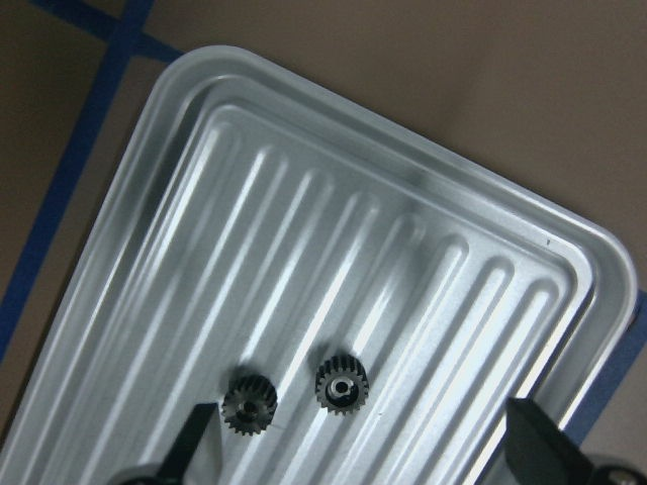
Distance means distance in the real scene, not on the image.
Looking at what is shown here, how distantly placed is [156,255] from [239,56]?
88 millimetres

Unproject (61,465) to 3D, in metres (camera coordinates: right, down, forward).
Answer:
(-0.120, 0.102, 0.213)

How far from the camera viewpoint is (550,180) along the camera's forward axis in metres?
0.19

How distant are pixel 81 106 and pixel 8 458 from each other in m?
0.16

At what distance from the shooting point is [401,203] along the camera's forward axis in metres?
0.19

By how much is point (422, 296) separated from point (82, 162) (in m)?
0.15

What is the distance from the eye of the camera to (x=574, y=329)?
0.642ft

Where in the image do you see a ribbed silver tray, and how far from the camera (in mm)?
[425, 181], 189 mm

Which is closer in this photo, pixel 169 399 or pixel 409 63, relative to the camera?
pixel 409 63

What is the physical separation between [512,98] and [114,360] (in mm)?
198

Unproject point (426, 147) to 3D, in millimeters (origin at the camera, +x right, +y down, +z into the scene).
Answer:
(40, -38, 187)

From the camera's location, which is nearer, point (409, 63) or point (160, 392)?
point (409, 63)

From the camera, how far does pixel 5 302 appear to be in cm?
20.4

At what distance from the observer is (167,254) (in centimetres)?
19.7

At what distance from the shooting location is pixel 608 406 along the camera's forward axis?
20.1 cm

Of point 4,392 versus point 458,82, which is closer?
point 458,82

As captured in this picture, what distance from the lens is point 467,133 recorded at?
18.7cm

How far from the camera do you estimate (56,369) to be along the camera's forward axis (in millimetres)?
206
